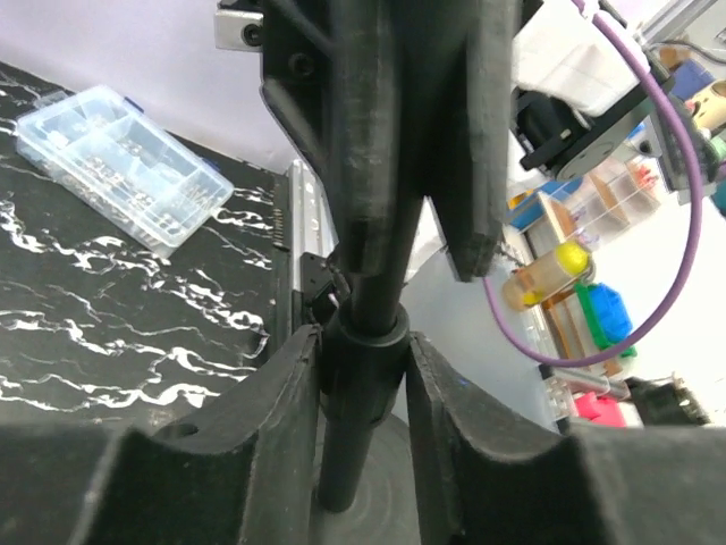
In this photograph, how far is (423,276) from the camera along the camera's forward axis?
85.3 cm

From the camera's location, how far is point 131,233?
1.819ft

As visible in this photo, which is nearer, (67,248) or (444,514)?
(444,514)

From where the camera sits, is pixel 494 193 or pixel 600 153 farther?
pixel 600 153

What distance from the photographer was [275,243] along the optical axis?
0.687m

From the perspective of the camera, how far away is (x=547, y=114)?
0.436 m

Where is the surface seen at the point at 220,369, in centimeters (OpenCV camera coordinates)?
(-15.3, 10.5, 53.0)

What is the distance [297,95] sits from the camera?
120 mm

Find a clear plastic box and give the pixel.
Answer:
(114, 165)

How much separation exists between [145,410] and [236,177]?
368mm

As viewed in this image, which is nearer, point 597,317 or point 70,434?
point 70,434

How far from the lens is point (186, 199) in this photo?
58.1cm

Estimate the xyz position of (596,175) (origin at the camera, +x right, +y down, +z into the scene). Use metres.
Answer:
(1.282, -0.533, 2.666)

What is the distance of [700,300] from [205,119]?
7.255 ft

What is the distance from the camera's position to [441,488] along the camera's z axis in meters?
0.064

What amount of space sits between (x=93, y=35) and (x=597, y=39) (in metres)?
0.588

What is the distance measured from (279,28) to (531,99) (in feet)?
1.235

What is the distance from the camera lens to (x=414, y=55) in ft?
0.243
